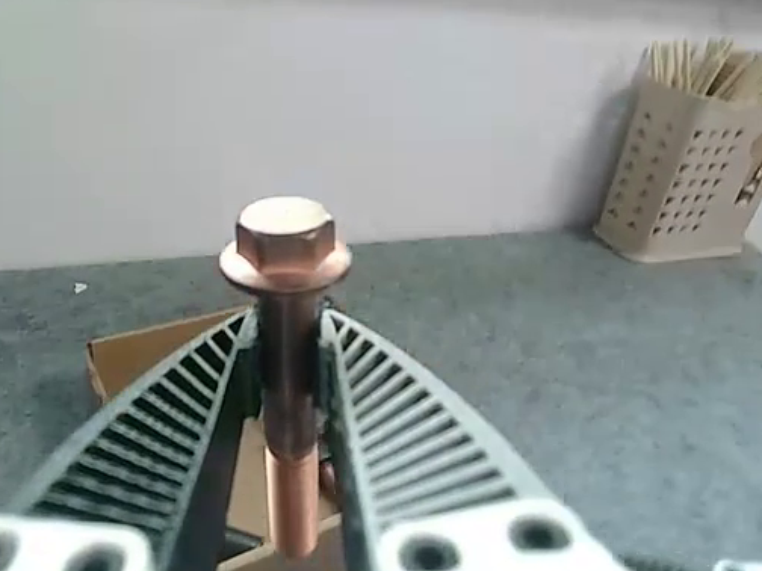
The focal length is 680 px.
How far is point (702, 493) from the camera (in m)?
0.400
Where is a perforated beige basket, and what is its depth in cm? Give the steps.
Location: (699, 175)
Opposite edges: (666, 260), (719, 99)
Size in pixels = √((719 - 666)² + (260 - 99)²) = 169 px
Physical size ≈ 15.7 cm
Distance = focal length · physical size / size in pixels = 680 · 15.7 / 169 = 63.2 cm
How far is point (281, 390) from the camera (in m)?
0.126
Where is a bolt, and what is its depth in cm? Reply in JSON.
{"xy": [286, 319], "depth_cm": 11.8}
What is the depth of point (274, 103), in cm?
51.7
